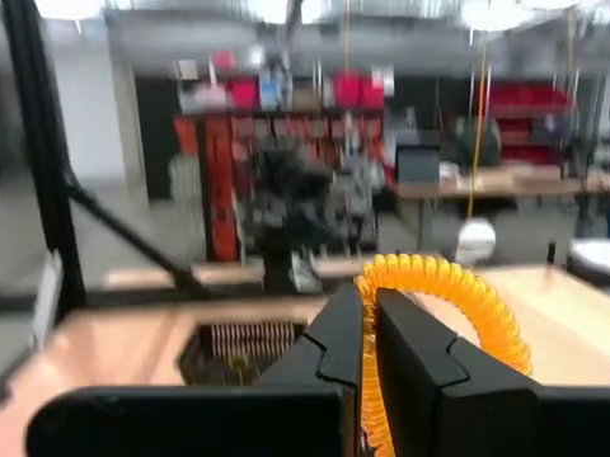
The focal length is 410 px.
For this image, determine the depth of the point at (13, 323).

705 millimetres.

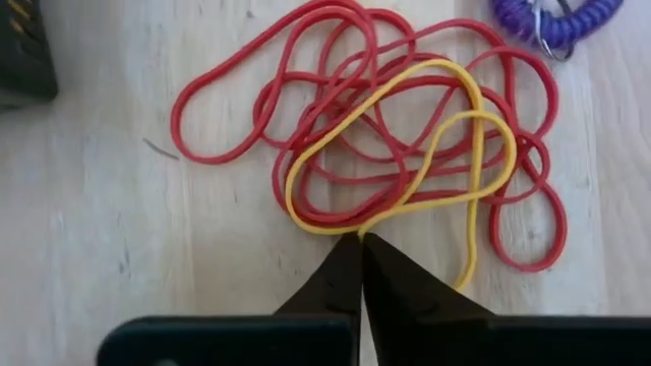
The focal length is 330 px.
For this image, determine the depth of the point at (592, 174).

103 millimetres.

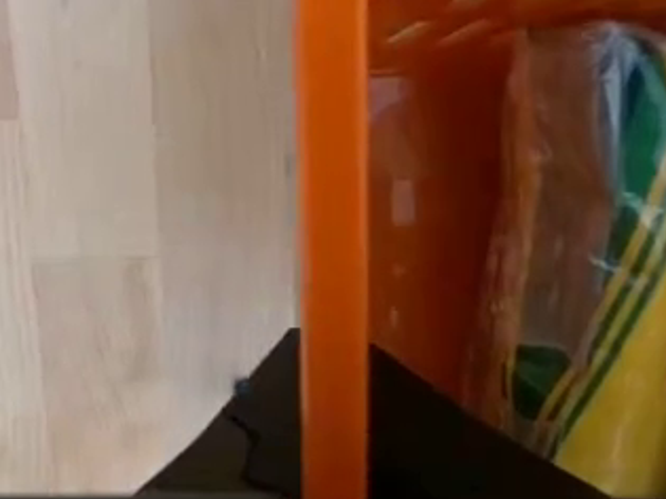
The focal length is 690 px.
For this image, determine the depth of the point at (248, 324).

262 millimetres.

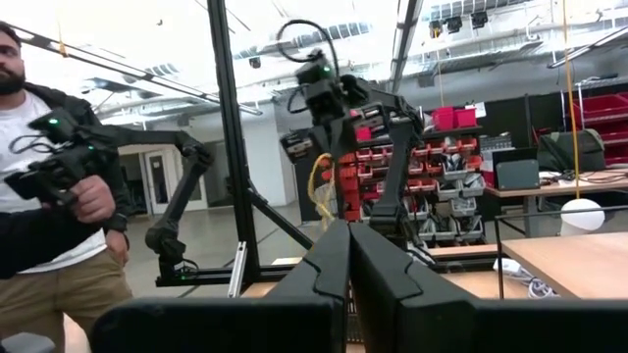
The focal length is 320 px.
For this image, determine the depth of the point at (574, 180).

2035 millimetres.

